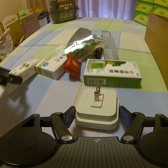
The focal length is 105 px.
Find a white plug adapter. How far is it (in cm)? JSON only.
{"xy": [97, 109], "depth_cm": 12.2}
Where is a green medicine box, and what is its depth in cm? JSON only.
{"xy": [111, 73], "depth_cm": 20.2}
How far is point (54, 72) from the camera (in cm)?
22.3
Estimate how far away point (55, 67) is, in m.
0.226
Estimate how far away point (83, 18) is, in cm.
64.6
